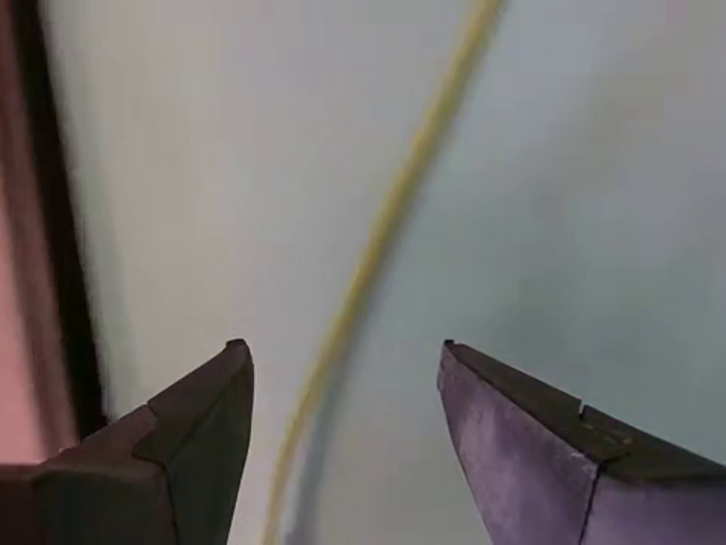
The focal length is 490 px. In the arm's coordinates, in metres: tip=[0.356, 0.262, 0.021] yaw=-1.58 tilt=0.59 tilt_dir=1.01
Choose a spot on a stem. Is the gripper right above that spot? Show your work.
Stem: at (380, 249)
Where the gripper would land: (380, 348)
Gap right in the picture ≈ 0.000 m
Gap up in the picture ≈ 0.025 m
Picture right, in the arm's axes = (cos(yaw), sin(yaw)) = (cos(-1.58), sin(-1.58)) = (-0.009, -1.000)
Picture up, in the arm's axes = (-sin(yaw), cos(yaw)) = (1.000, -0.009)
Move = gap right * picture right + gap up * picture up = 0.000 * (-0.009, -1.000) + 0.025 * (1.000, -0.009) = (0.025, 0.000) m
Target = tip + move = (0.356, 0.262) + (0.025, 0.000) = (0.381, 0.262) m
Length of the move = sqrt(0.025^2 + 0.000^2) = 0.025 m
Lined up (within 0.02 m)? 0.025 >= 0.02, so no
